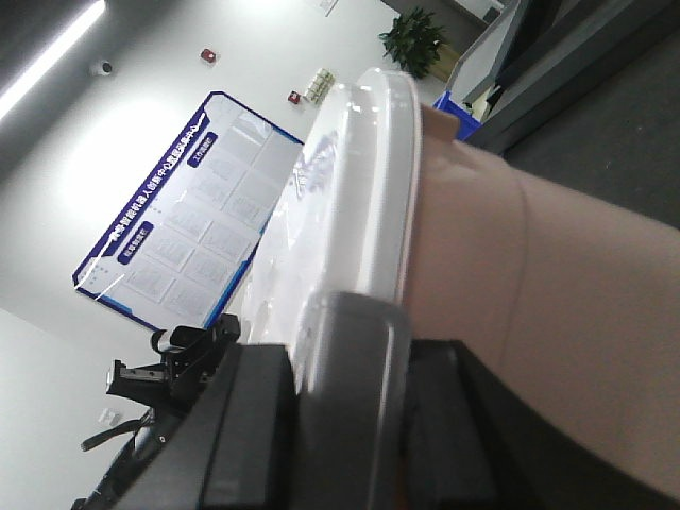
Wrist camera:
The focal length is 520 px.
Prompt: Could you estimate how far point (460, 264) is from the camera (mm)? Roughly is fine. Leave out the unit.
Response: 133

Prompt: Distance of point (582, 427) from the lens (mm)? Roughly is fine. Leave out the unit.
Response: 143

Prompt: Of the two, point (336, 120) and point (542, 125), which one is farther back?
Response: point (542, 125)

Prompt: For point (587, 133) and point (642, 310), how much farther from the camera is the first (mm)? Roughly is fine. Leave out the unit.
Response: 608

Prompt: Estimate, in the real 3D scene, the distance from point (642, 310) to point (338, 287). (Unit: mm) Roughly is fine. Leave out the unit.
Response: 97

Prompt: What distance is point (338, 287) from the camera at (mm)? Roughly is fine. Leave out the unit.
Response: 112

